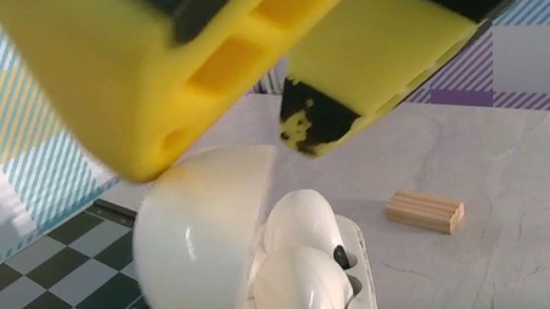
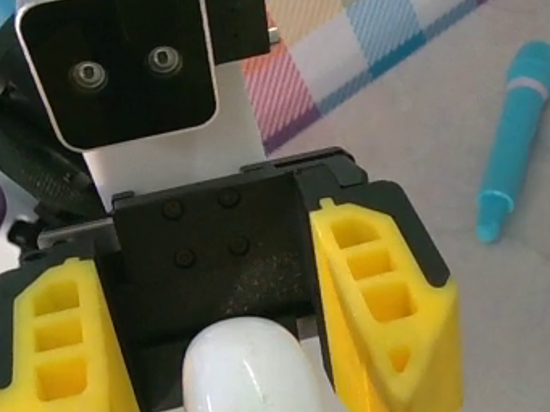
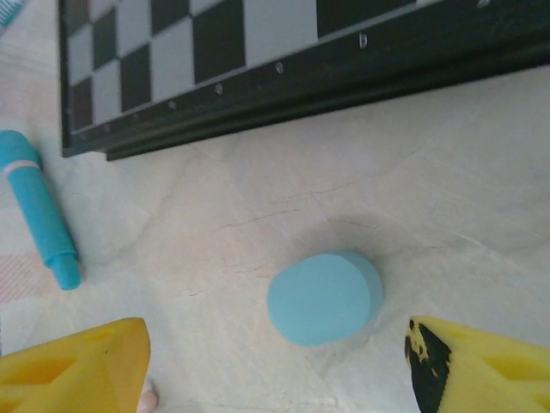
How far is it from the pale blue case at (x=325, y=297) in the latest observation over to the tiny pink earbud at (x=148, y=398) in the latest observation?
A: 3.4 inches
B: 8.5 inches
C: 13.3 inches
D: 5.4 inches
B
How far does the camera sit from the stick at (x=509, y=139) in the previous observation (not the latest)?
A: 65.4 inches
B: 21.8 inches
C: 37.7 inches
B
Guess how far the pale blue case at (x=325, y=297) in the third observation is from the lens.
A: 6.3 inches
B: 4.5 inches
A
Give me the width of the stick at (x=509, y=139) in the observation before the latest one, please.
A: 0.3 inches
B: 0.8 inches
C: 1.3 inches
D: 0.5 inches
C
